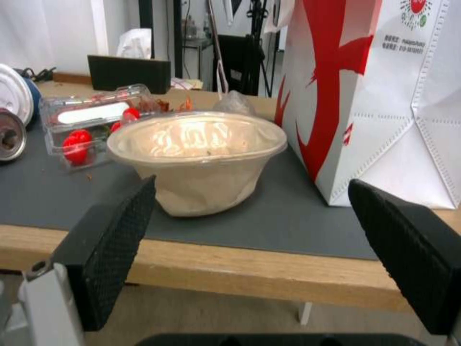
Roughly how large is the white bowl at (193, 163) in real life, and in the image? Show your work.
Actual span: about 15.8 cm
Endpoints: (137, 172), (282, 150)
Span in pixels = sqrt((282 - 137)^2 + (172 - 150)^2) = 147 px
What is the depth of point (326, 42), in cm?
30.9
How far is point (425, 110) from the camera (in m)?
0.290
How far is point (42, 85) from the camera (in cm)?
72.5
